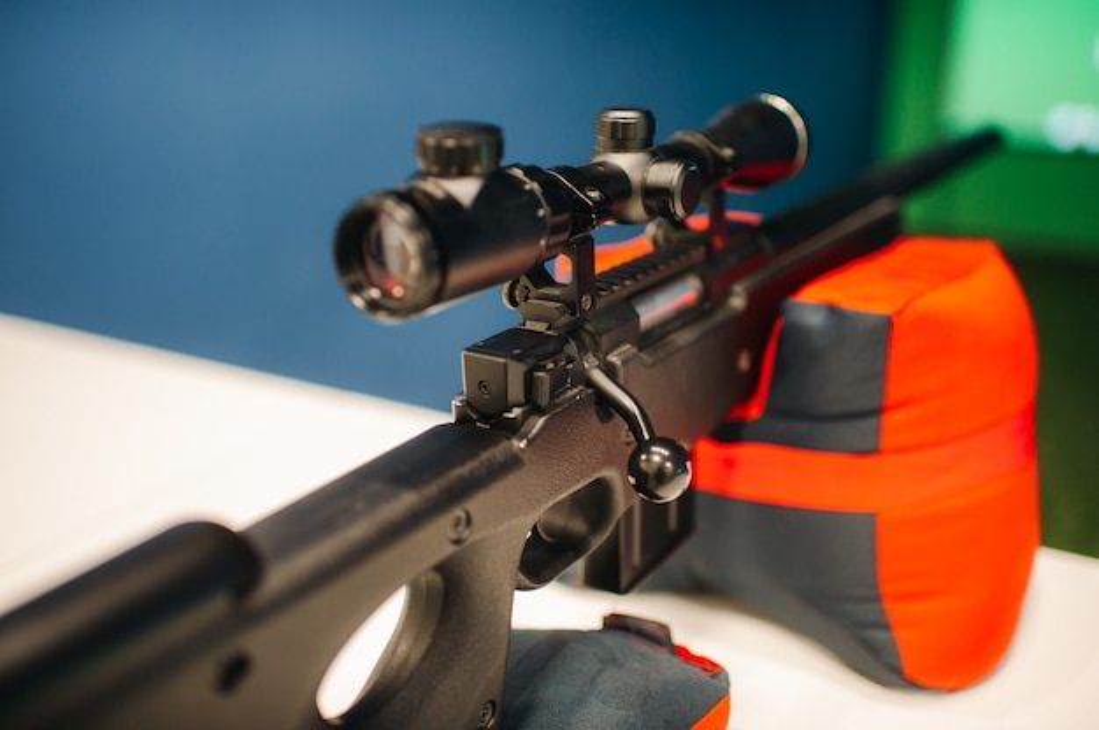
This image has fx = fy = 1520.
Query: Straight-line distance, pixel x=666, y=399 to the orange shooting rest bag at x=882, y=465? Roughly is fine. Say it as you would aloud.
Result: Fifteen centimetres.
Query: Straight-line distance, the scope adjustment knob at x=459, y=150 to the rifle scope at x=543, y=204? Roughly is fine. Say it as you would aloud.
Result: Six centimetres.
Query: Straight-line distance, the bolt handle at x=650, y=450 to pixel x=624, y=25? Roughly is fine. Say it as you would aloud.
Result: Fifty-two centimetres.
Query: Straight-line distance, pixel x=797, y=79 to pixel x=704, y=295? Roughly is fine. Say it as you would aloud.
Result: Thirty-five centimetres.
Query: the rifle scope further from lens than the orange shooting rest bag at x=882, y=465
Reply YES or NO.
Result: NO.
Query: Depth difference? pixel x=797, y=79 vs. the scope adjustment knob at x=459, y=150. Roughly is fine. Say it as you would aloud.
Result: Fifty-one centimetres.
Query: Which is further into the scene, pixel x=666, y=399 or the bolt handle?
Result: Pixel x=666, y=399.
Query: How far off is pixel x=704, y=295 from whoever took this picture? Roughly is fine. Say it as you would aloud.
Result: Eighty centimetres.
